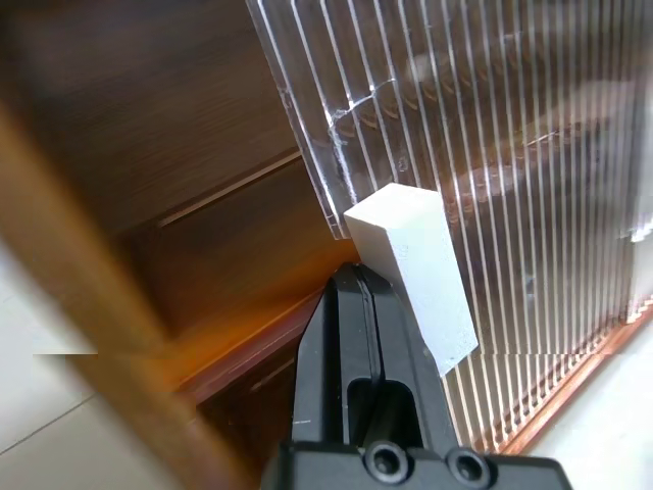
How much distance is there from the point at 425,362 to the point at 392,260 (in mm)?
27

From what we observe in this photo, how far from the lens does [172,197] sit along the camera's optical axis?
12.8 centimetres

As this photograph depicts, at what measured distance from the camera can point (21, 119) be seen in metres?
0.107

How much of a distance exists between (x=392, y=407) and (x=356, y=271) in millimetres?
38

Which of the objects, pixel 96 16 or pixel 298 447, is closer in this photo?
pixel 298 447

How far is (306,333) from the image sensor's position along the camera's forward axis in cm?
8.1

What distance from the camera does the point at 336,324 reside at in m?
0.080

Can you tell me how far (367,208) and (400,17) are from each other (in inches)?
2.71

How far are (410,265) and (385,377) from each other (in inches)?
1.28

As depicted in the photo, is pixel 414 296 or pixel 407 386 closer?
pixel 407 386

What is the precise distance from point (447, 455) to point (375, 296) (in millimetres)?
36

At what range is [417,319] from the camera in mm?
98

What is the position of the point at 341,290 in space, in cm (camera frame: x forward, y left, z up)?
(8.9, -0.3, -1.0)

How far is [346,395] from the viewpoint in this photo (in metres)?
0.067

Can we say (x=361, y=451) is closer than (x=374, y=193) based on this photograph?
Yes

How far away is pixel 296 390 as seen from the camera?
6.9cm

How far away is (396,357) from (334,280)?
0.088 ft

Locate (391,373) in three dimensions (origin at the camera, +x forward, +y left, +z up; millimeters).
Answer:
(71, -11, -22)

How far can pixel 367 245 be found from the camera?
10.1cm

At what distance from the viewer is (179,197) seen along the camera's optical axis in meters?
0.129

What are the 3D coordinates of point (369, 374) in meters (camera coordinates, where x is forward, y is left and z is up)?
(0.070, -0.008, -0.022)
